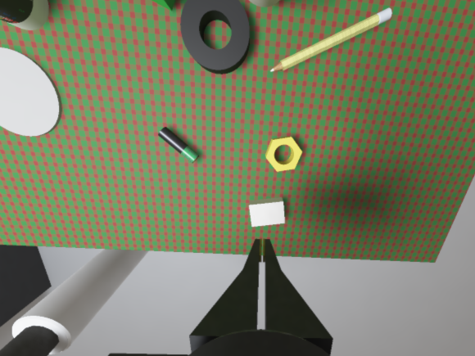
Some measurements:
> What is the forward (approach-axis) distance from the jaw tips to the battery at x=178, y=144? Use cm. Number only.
7.9
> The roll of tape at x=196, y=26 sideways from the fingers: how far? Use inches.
left: 2.6
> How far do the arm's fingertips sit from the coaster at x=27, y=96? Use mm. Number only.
310
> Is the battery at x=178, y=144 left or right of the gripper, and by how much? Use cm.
left: 10.1
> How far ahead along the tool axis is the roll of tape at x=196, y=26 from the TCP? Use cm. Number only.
7.1
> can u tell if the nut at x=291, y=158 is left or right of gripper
right
